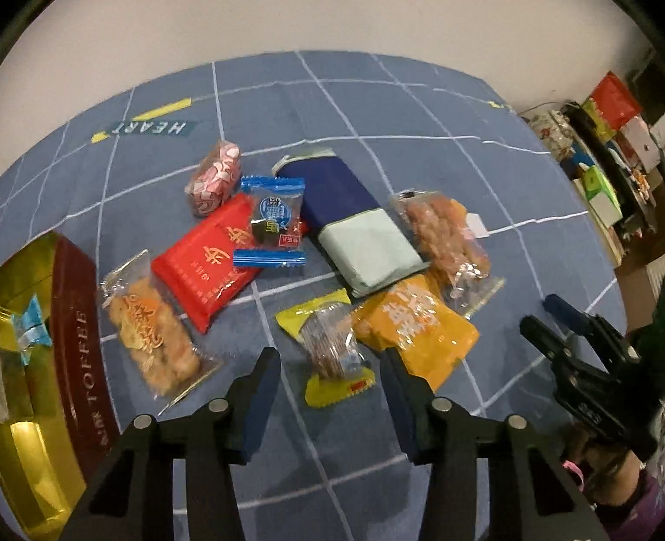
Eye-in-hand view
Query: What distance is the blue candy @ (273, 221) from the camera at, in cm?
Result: 14.7 centimeters
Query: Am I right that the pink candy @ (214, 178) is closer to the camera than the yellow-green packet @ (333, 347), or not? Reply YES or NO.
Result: NO
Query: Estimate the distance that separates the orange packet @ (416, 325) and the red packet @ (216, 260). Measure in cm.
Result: 12.2 centimeters
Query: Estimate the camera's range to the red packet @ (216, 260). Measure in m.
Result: 0.151 meters
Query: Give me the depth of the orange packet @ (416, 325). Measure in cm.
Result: 14.0 centimeters
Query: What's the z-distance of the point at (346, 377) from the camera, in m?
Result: 0.132 meters
